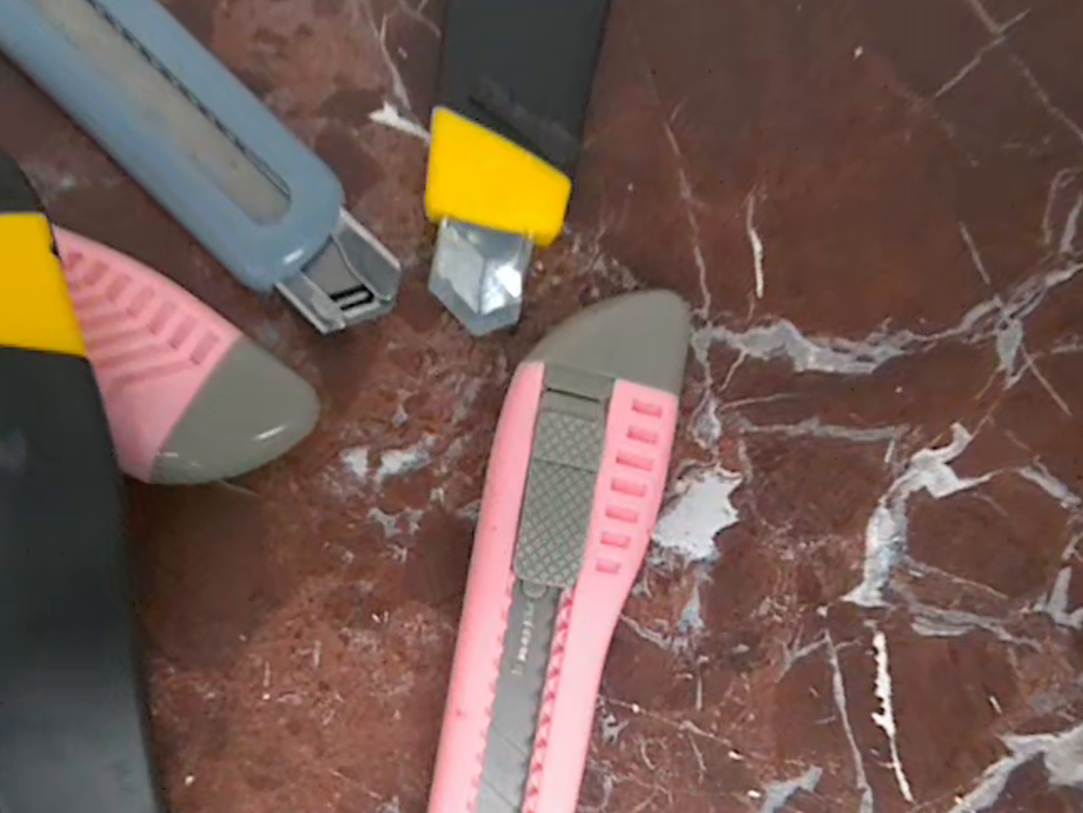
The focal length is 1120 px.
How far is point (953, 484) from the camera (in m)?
0.236
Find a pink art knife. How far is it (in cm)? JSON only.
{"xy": [581, 451], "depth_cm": 21.8}
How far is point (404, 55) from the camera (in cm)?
23.5
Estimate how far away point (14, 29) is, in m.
0.219
